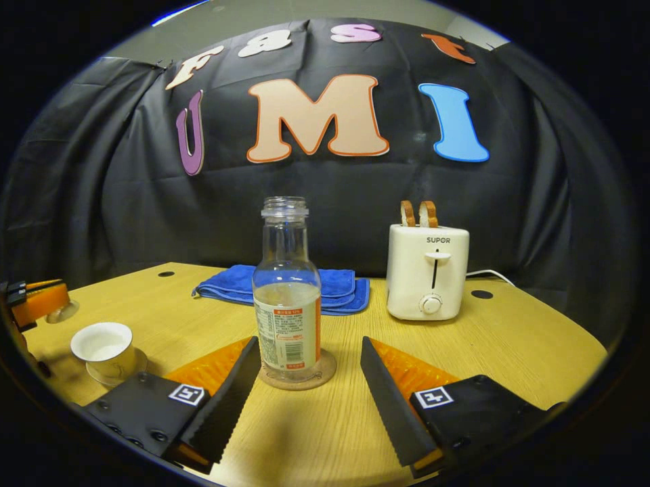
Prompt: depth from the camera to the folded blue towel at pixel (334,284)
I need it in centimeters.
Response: Depth: 44.1 cm.

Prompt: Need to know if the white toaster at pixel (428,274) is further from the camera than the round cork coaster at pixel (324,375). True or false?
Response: True

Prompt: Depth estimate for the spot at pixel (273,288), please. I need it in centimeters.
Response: 15.4 cm from the camera.

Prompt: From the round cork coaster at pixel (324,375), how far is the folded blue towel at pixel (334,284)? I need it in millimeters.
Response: approx 260 mm

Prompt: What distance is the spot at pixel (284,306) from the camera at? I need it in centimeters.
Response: It's about 15.2 cm away.

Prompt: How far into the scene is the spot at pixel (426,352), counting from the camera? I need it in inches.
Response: The depth is 8.9 in.

